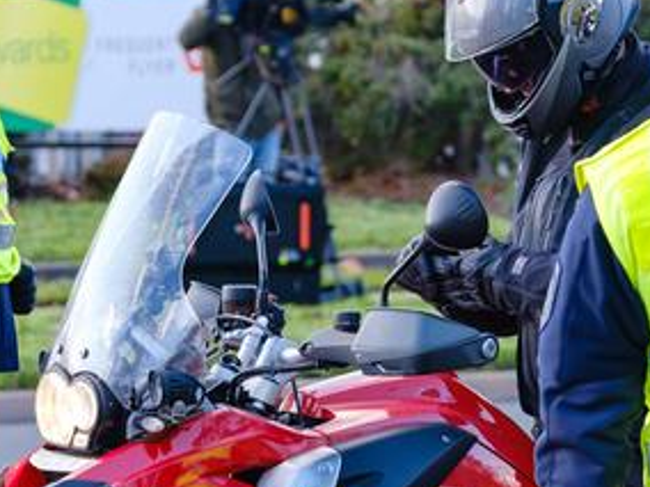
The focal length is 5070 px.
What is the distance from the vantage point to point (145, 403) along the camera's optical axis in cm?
856

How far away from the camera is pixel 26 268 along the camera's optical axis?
453 inches

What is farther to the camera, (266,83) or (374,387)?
(266,83)

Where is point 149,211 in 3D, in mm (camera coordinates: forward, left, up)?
(9007, 311, 57)

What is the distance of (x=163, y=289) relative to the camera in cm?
885

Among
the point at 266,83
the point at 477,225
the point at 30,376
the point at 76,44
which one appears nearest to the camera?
the point at 477,225

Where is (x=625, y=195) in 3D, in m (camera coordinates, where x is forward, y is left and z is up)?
(7.48, -0.44, 0.07)

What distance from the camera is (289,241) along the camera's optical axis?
25.4 metres

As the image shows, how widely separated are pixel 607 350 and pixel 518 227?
6.53 feet

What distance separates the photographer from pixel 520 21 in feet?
30.4

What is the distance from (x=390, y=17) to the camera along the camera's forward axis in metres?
39.5

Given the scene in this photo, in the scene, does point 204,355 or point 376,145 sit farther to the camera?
point 376,145

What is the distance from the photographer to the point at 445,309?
380 inches

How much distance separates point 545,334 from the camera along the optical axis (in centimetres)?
763

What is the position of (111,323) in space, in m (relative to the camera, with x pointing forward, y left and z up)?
(8.75, 0.37, -0.14)

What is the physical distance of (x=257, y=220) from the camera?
9.09m

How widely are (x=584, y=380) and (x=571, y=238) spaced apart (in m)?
0.23

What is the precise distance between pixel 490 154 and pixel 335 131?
4.73 ft

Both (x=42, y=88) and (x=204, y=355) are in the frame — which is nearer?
(x=204, y=355)

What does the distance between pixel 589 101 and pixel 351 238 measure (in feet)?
72.4

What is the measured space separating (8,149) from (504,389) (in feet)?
36.8

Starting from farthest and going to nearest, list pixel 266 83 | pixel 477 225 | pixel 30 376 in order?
pixel 266 83 > pixel 30 376 > pixel 477 225

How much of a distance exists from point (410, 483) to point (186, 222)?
63cm
